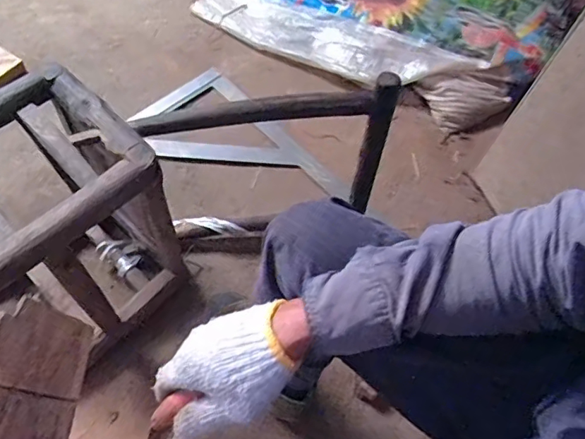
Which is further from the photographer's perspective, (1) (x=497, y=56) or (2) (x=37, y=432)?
(1) (x=497, y=56)

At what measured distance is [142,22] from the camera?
4.211 feet

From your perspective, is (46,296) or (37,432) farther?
(46,296)

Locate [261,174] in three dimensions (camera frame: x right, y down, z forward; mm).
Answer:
(-70, -98, 1092)

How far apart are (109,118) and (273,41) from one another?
659 millimetres

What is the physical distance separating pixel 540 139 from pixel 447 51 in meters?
0.365

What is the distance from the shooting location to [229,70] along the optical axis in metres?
1.257

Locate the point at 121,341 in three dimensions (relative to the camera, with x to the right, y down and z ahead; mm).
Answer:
(-298, 211, 858)

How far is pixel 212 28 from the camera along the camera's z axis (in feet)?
4.166

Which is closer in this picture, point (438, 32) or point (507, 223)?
point (507, 223)

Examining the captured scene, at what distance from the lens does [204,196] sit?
1046mm

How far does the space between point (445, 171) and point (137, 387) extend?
0.759 meters

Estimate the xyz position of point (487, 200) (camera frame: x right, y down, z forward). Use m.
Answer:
(0.404, -0.040, 1.089)

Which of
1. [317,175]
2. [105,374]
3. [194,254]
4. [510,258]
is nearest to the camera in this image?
[510,258]

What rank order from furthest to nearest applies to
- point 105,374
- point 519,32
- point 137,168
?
point 519,32, point 105,374, point 137,168

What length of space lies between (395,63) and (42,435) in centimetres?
100.0

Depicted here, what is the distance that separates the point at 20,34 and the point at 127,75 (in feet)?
0.986

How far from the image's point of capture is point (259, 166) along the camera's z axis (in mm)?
1099

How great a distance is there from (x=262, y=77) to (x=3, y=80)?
1.976ft

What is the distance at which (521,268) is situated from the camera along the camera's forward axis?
39.2 centimetres

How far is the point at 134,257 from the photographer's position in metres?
0.930

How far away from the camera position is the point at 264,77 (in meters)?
1.246

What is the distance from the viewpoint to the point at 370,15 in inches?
47.59
